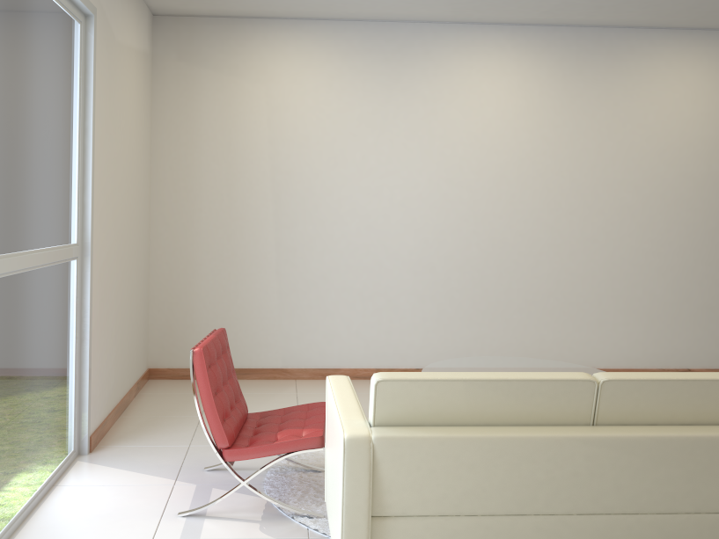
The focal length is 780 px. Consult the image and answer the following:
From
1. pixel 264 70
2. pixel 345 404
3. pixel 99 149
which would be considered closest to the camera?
pixel 345 404

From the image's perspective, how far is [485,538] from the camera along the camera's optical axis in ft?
9.15

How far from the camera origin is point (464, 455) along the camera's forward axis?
2.69 metres

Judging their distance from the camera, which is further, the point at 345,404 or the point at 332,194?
the point at 332,194

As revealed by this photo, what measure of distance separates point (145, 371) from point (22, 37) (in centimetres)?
376

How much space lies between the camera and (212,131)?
672cm

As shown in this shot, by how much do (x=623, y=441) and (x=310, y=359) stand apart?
174 inches

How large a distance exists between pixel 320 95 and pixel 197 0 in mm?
1338

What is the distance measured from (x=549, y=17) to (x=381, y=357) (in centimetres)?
332

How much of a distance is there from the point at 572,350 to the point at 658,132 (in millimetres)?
2128

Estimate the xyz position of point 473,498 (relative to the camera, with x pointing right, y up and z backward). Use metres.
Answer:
(0.38, -0.77, -2.74)

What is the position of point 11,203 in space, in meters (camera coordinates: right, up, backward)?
(-1.56, 0.29, -3.41)

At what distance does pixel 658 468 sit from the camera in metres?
2.78

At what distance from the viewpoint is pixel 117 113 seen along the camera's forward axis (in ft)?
17.3

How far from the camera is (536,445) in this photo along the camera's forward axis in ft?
8.89

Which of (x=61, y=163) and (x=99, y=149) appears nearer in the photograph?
(x=61, y=163)

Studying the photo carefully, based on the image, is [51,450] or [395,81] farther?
[395,81]

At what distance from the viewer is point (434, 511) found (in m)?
2.75

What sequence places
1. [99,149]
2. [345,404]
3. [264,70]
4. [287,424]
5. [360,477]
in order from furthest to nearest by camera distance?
[264,70] > [99,149] > [287,424] > [345,404] > [360,477]

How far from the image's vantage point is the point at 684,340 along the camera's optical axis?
23.9ft

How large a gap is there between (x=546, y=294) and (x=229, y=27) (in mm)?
3695

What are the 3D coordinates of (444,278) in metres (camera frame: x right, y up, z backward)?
(0.76, -0.07, -7.02)

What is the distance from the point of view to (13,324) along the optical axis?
11.5 feet
